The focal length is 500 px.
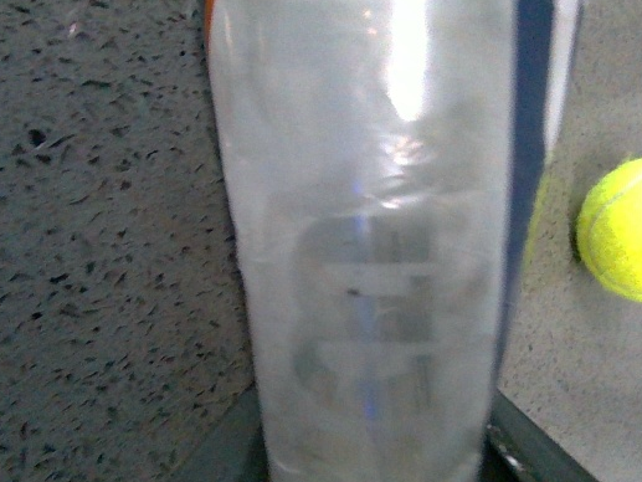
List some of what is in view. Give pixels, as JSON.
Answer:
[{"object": "tennis can", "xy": [368, 240]}]

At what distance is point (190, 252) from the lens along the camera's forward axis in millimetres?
106

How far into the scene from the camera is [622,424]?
11.56 inches

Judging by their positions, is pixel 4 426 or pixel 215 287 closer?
pixel 4 426

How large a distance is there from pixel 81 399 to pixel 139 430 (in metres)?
0.014

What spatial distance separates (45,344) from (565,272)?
222mm

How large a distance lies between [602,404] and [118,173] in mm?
283

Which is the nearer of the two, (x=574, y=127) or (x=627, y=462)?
(x=574, y=127)

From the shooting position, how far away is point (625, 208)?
200 mm

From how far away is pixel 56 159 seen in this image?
89mm

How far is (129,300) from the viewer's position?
3.84 inches

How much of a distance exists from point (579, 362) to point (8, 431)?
0.249 m

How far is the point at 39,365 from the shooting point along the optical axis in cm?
8.7

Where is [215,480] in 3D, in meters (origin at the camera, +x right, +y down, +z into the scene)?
(-0.014, 0.032, 0.065)

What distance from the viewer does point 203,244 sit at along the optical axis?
0.356ft

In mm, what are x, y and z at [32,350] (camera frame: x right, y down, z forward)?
(-51, 19, 86)

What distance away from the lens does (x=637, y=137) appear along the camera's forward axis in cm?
29.9

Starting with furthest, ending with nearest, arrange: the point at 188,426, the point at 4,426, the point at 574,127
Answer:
the point at 574,127, the point at 188,426, the point at 4,426
